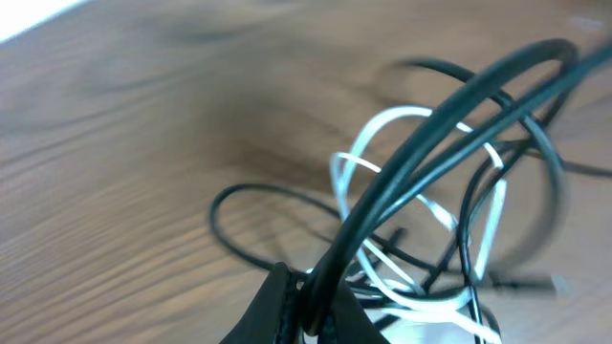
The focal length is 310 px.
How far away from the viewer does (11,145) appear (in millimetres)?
285

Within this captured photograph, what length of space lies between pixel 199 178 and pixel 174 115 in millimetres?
66

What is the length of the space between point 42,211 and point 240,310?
7.75 inches

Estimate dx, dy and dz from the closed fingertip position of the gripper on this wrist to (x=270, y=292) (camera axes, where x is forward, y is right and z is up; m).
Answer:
(-0.022, -0.008, 0.005)

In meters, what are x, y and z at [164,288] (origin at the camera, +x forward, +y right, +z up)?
(0.259, -0.120, -0.097)

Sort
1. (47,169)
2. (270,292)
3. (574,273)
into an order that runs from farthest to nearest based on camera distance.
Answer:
(47,169)
(574,273)
(270,292)

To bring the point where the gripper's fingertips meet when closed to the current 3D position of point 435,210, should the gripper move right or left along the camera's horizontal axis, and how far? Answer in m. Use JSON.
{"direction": "right", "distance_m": 0.112}

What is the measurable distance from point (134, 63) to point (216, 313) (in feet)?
0.812

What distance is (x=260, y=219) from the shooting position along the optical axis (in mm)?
270

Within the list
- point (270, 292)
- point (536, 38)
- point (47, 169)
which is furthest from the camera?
point (536, 38)

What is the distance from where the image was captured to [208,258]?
263mm

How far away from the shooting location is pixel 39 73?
0.986 ft

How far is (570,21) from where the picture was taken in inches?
12.22

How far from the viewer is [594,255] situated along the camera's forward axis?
26.3cm

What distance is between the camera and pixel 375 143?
0.284 metres

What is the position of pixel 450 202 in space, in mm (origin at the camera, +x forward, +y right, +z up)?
(273, 125, -26)

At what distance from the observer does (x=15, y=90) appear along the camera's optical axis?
297 millimetres

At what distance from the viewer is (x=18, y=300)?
0.257 metres

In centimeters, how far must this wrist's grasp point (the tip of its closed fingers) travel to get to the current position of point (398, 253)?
18.8

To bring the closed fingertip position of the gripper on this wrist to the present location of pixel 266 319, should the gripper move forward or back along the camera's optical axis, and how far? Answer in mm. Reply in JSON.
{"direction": "back", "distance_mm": 34}

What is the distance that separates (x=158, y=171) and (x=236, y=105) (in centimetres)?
9.3

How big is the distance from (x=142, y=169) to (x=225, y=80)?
0.112 m

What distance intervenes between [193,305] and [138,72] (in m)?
0.224

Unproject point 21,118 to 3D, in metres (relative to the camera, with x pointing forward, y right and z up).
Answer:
(0.291, -0.272, 0.052)

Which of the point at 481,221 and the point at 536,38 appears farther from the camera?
the point at 536,38
